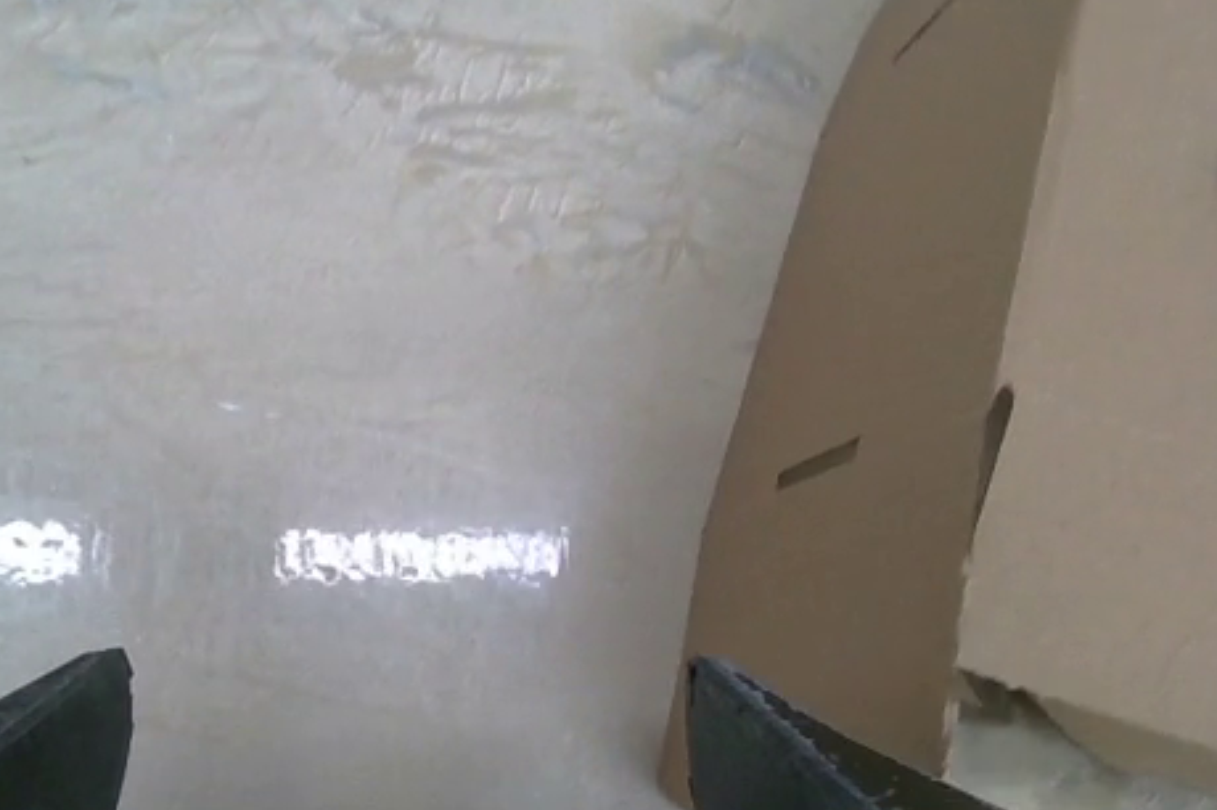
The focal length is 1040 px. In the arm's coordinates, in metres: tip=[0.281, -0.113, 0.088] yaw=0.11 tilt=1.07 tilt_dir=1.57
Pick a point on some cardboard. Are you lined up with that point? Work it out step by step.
Cardboard: pixel (1006, 467)
Going straight down, the gripper lands at: (351, 702)
Error right in the picture ≈ 0.084 m
Error up in the picture ≈ 0.031 m
Picture right, in the arm's axes = (cos(yaw), sin(yaw)) = (cos(0.11), sin(0.11)) = (0.994, 0.110)
Picture up, in the arm's axes = (-sin(yaw), cos(yaw)) = (-0.110, 0.994)
Move = error right * picture right + error up * picture up = 0.084 * (0.994, 0.110) + 0.031 * (-0.110, 0.994) = (0.080, 0.040) m
New position = tip + move = (0.281, -0.113) + (0.080, 0.040) = (0.361, -0.073) m
Distance to move = sqrt(0.080^2 + 0.040^2) = 0.089 m
Lined up (within 0.02 m)? 0.089 >= 0.02, so no
